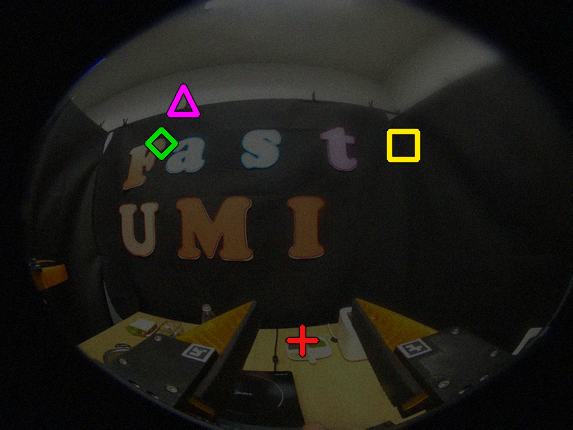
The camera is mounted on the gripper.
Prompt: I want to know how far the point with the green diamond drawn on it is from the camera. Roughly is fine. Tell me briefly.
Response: About 763 mm from the camera.

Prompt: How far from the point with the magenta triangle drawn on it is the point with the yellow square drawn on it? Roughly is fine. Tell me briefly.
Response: Approximately 1392 mm.

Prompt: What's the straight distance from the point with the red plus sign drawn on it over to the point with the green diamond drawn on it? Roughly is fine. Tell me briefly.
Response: Straight line: 1184 mm.

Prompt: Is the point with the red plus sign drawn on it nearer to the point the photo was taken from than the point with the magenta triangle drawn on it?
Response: yes

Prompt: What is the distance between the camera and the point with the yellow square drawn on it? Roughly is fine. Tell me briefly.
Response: Around 846 mm.

